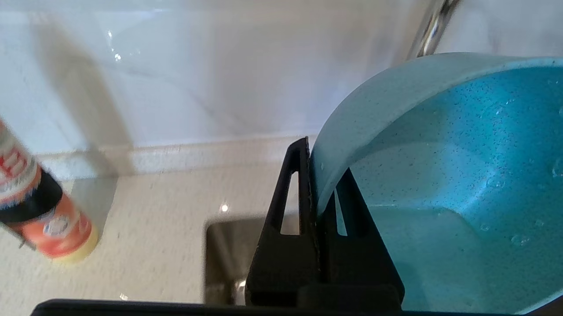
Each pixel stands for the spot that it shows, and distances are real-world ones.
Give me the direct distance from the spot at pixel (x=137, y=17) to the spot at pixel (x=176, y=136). Best guess: 16.1 cm.
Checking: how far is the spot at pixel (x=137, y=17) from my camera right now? Roughly 29.4 cm from the viewpoint.
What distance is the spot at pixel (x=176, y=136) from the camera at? The spot at pixel (x=176, y=136) sits about 40.7 cm away.
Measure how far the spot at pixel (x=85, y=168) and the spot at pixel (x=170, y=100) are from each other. 17.3 cm
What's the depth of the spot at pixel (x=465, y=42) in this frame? 38.3 cm from the camera.
